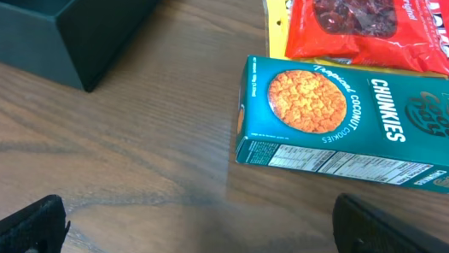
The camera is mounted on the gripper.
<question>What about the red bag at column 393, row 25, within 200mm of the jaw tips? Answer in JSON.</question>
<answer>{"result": false}</answer>
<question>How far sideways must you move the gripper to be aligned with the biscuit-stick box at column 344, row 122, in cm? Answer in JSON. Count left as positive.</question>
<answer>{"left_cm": -10}</answer>
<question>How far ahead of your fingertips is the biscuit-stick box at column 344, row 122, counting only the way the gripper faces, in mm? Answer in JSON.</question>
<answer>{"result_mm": 97}</answer>
